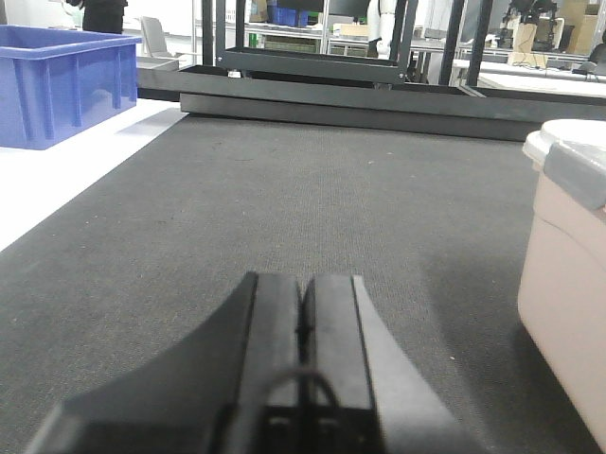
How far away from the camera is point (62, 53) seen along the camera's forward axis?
2.512 ft

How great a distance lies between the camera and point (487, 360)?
0.314 metres

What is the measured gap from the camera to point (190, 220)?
0.499 m

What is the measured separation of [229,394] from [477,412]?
252 mm

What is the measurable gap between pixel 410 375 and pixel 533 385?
0.262 meters

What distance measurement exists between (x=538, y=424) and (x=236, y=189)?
41.7cm

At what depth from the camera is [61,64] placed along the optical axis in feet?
2.536

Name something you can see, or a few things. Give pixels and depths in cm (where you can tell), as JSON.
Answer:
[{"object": "blue crate", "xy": [58, 79], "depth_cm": 77.3}, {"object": "low dark rail", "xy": [359, 99], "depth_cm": 92.7}, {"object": "white strip", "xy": [58, 179]}]

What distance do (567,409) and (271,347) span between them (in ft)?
0.880

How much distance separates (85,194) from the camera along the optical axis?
0.566 m

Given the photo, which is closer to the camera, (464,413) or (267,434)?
(267,434)

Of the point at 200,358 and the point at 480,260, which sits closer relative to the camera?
the point at 200,358

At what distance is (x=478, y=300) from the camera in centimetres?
38.4

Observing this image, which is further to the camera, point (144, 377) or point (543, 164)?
point (543, 164)

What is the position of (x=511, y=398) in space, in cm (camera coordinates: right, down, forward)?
(13.1, 11.5, 28.2)

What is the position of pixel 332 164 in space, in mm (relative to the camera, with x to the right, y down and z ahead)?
(63, -65, 721)

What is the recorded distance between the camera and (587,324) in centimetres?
25.6

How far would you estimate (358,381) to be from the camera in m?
0.077
